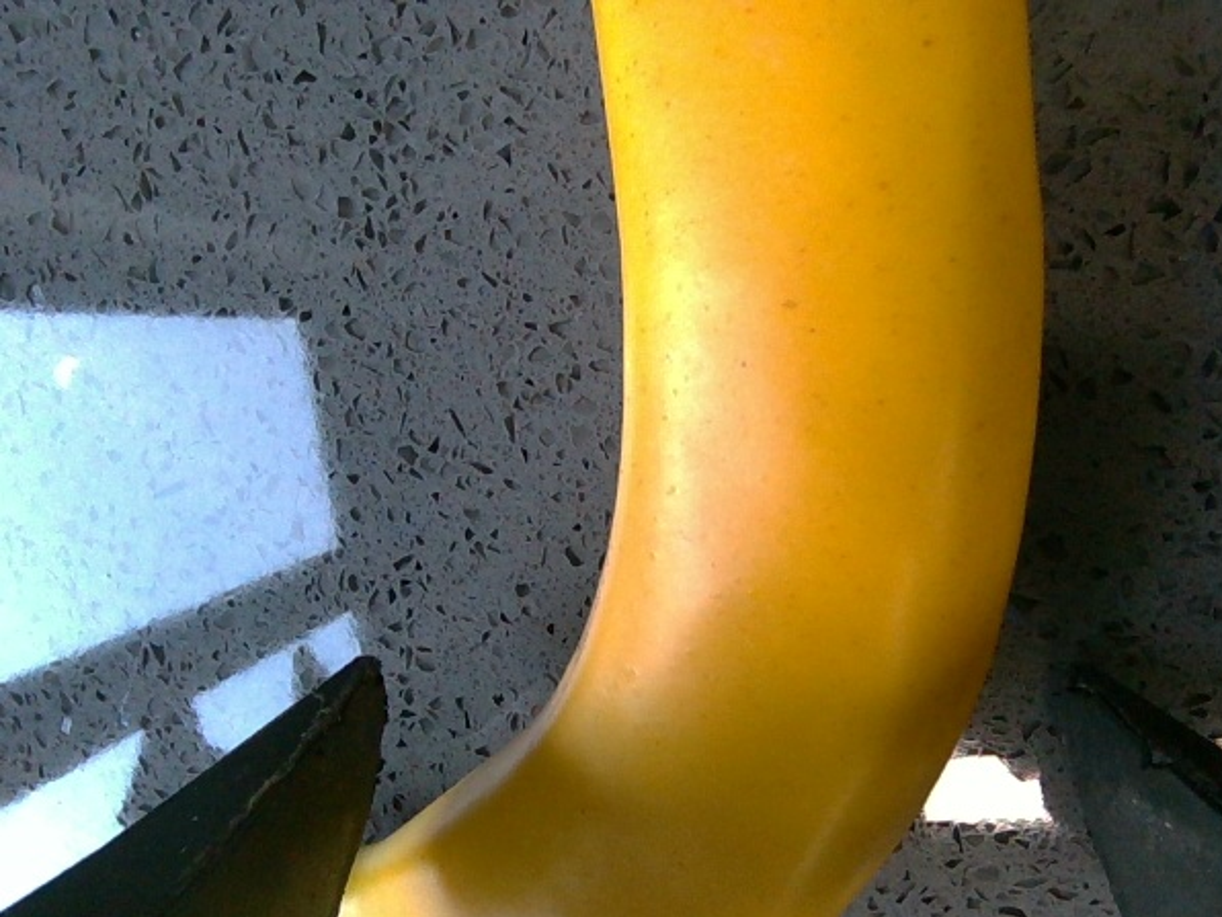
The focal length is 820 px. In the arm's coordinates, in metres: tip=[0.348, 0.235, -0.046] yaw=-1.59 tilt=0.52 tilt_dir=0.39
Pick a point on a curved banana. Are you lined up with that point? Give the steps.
Curved banana: at (827, 189)
Spot straight below the gripper: (720, 685)
Gap right in the picture: about 0.012 m
Gap up in the picture: about 0.048 m
Picture right, in the arm's axes = (cos(yaw), sin(yaw)) = (cos(-1.59), sin(-1.59)) = (-0.019, -1.000)
Picture up, in the arm's axes = (-sin(yaw), cos(yaw)) = (1.000, -0.019)
Move = gap right * picture right + gap up * picture up = 0.012 * (-0.019, -1.000) + 0.048 * (1.000, -0.019) = (0.048, -0.013) m
Target = tip + move = (0.348, 0.235) + (0.048, -0.013) = (0.396, 0.222) m
Length of the move = sqrt(0.048^2 + (-0.013)^2) = 0.050 m
Lined up (within 0.02 m)? 0.050 >= 0.02, so no
